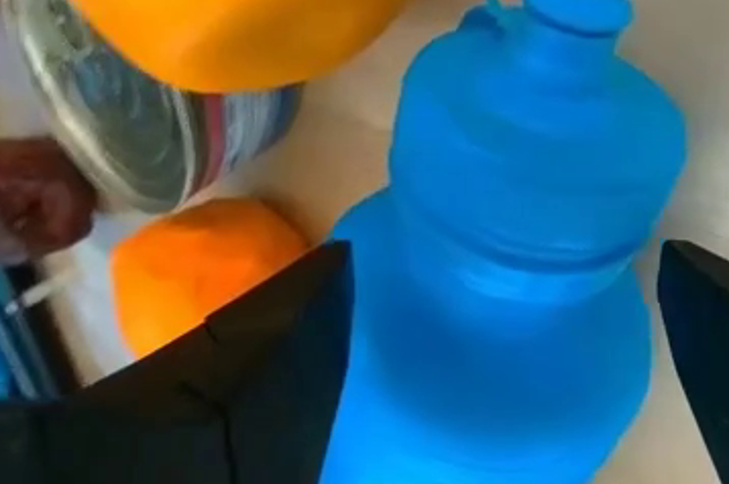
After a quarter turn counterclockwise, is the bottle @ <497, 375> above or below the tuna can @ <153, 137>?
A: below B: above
B
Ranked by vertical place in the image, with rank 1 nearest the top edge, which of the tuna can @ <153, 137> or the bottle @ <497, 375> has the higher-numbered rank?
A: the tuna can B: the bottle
B
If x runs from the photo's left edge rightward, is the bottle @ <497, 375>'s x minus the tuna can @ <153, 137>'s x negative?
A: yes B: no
B
